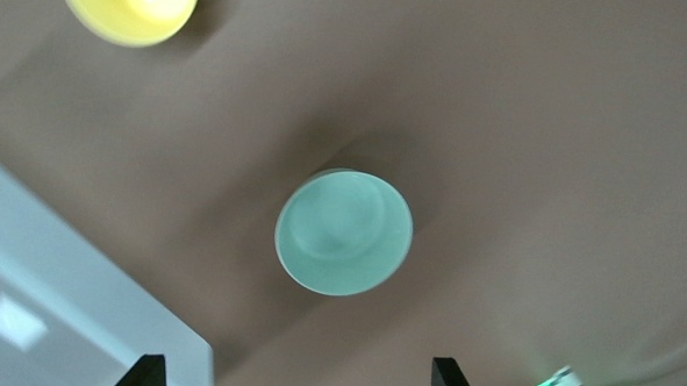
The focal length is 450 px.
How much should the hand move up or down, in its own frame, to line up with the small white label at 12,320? down by 78 mm
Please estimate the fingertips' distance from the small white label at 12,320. 388 mm
